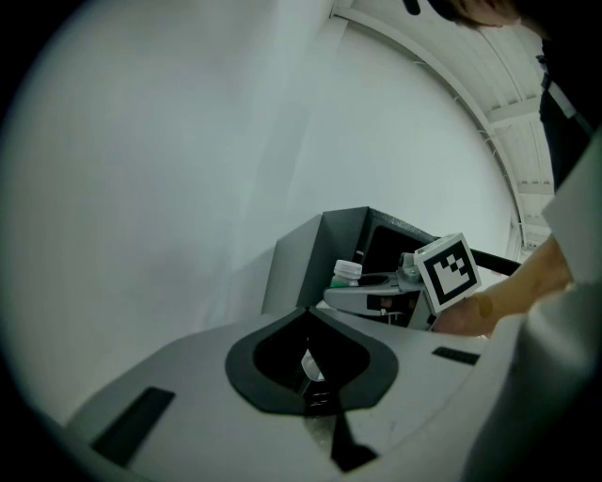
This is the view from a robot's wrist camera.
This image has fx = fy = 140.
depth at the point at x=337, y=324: 7.3 centimeters
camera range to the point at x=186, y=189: 46.5 centimeters
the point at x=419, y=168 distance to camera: 69.3 centimeters
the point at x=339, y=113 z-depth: 57.6 centimeters
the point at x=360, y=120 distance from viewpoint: 60.0 centimeters
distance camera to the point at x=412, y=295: 13.7 centimeters
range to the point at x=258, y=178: 51.8 centimeters
